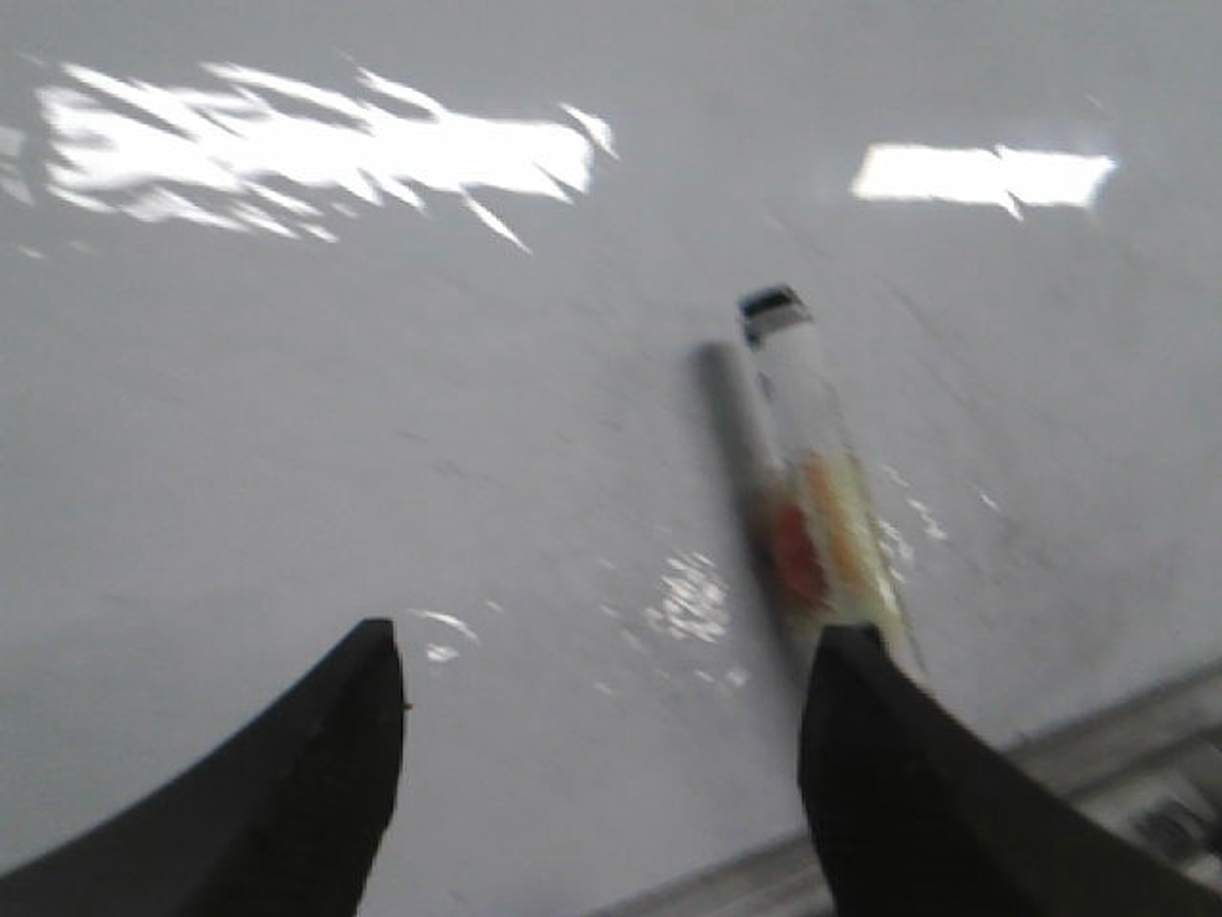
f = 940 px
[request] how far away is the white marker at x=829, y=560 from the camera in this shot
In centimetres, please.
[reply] It's about 20.5 cm away.
